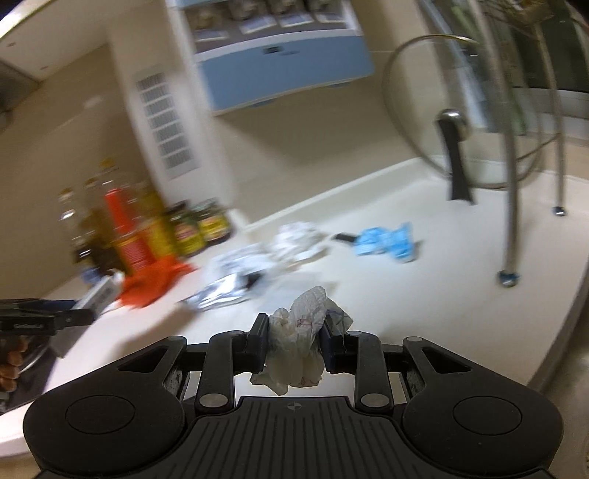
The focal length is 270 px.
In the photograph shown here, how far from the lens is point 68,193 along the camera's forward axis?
0.454m

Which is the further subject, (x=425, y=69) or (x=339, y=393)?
(x=425, y=69)

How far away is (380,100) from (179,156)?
1.592ft

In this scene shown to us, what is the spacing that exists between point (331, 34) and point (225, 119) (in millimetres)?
241

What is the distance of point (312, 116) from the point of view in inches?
18.53

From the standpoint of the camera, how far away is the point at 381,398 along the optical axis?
0.189 ft

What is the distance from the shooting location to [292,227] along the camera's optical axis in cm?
44.8

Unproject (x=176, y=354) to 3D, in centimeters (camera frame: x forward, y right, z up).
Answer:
(7.7, -3.5, -3.1)

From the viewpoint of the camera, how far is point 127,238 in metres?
0.507

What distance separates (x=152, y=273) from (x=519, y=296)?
0.577 metres

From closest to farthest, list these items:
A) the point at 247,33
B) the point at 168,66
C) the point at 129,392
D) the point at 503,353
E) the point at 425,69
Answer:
the point at 129,392
the point at 503,353
the point at 247,33
the point at 425,69
the point at 168,66

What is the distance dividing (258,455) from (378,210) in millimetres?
529

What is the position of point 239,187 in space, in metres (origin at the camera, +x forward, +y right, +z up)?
(0.469, -0.089, 0.119)

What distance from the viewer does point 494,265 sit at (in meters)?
0.273

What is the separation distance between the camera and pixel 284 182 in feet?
1.622

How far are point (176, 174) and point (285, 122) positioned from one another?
1.051ft

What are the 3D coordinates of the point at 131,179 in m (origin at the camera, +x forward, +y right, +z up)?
(0.505, -0.338, 0.163)

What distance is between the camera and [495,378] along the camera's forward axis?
0.055 metres

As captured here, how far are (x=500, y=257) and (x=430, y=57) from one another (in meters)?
0.457

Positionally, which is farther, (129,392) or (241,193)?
(241,193)

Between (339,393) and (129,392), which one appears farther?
(339,393)

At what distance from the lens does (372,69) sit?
40.6 cm

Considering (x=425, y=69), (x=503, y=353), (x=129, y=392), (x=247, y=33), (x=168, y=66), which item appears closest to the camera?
(x=129, y=392)
